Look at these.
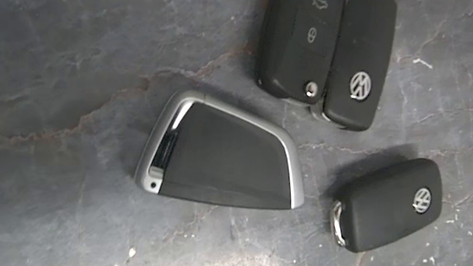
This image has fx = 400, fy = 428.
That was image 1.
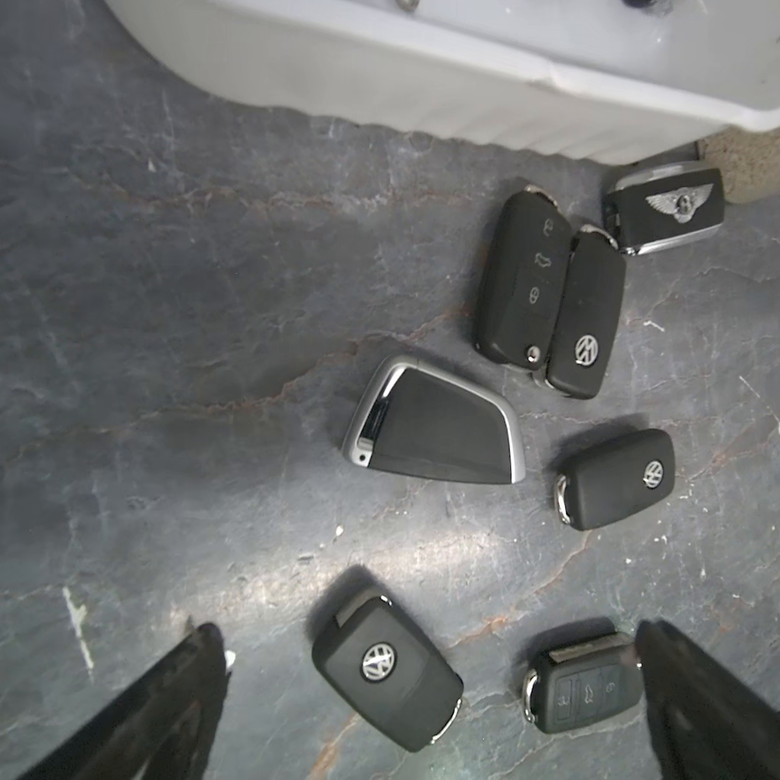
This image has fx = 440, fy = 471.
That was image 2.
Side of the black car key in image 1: right.
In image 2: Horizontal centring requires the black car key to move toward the left.
